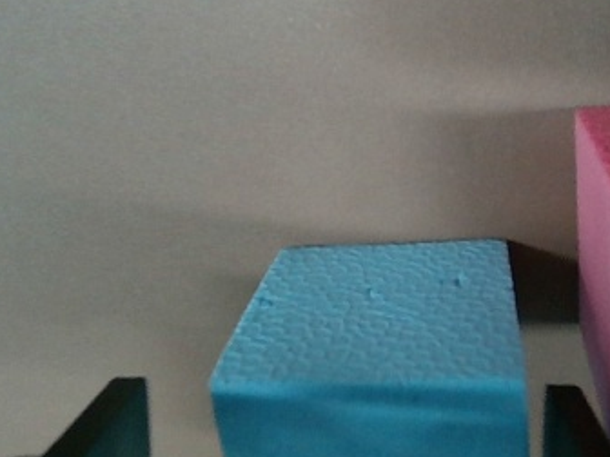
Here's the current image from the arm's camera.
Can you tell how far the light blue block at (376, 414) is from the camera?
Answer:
about 0.134 meters
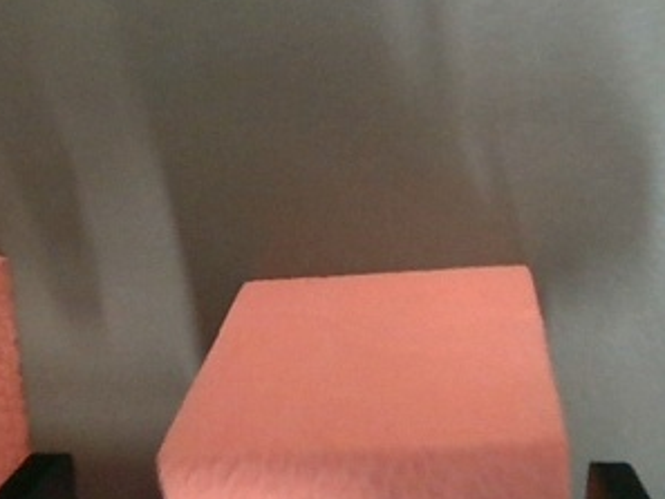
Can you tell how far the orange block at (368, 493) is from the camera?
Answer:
about 0.122 meters
